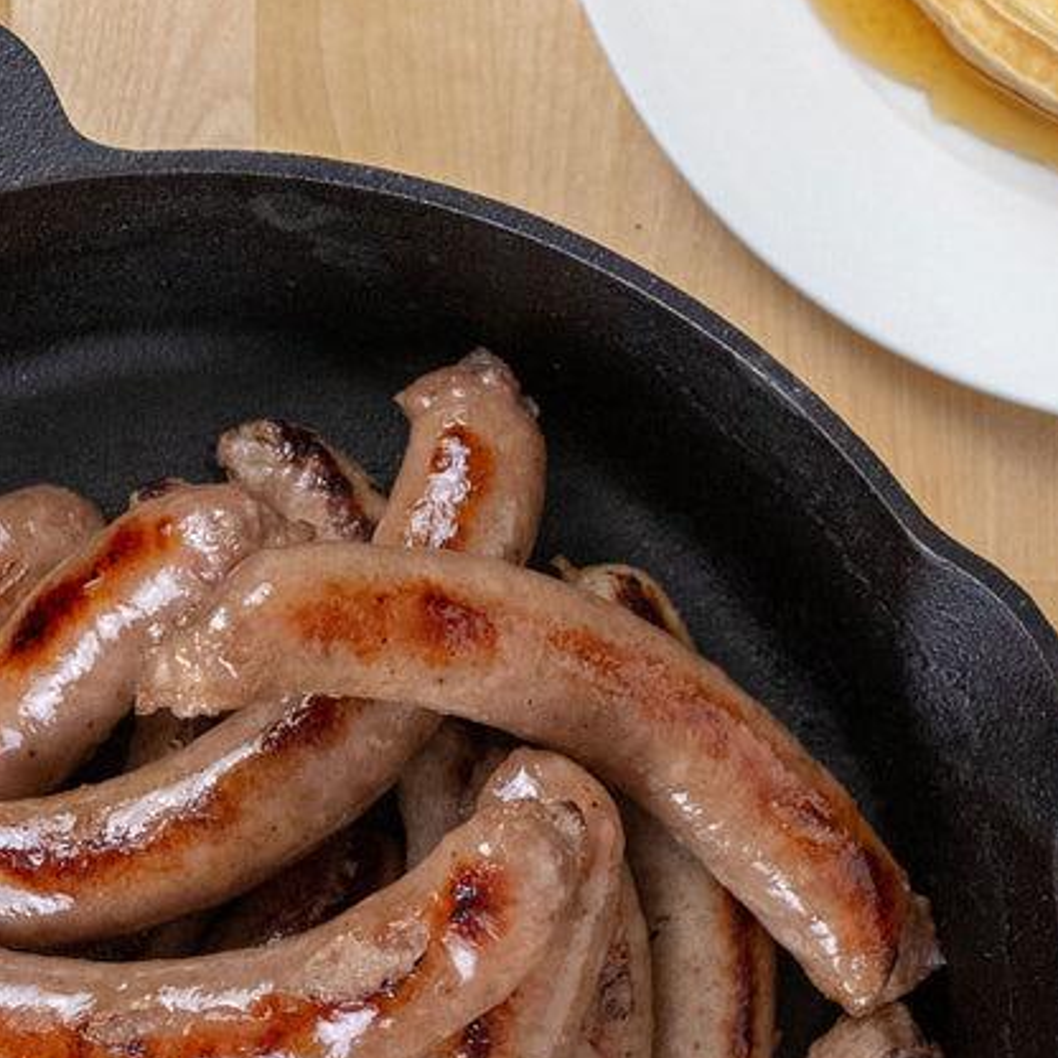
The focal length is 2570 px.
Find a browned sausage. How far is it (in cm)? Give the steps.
Pixel: (576, 713)
Opposite edges: (247, 568), (927, 904)
Apparent span = √((927 - 247)² + (904 - 568)²) = 758 px
Physical span ≈ 10.8 cm
Depth = focal length × physical span / apparent span = 2570 × 10.8 / 758 = 36.6 cm
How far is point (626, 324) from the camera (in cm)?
39.7
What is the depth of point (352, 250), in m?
0.407
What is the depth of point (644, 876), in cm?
39.4
